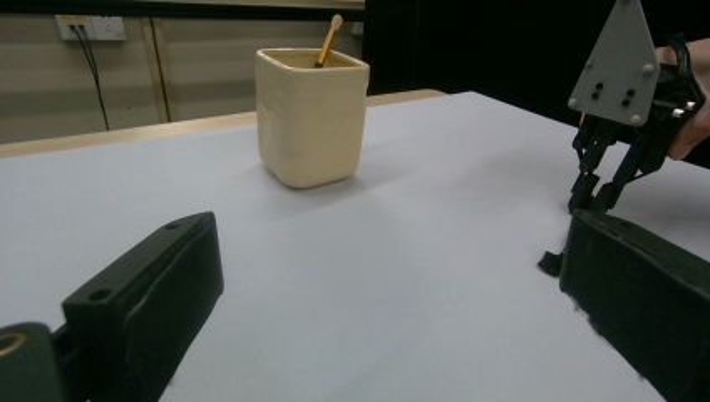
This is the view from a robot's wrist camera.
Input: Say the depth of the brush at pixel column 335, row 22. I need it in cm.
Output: 34 cm, roughly.
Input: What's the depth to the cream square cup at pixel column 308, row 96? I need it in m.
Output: The cream square cup at pixel column 308, row 96 sits about 0.28 m away.
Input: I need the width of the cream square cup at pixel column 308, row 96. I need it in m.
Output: 0.10 m, roughly.
